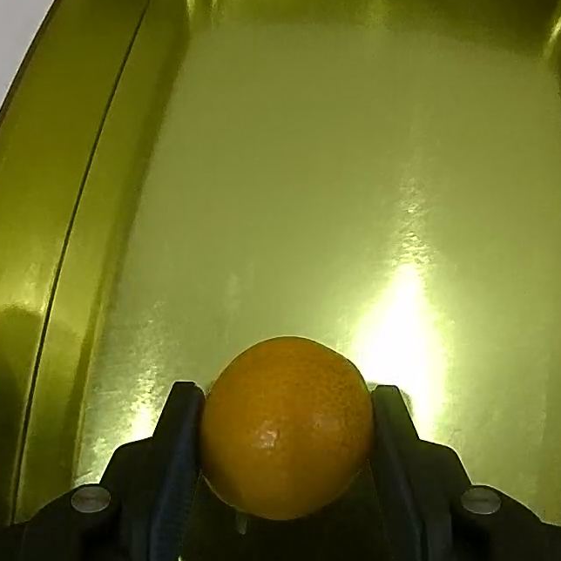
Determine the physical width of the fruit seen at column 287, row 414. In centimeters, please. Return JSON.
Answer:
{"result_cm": 3.5}
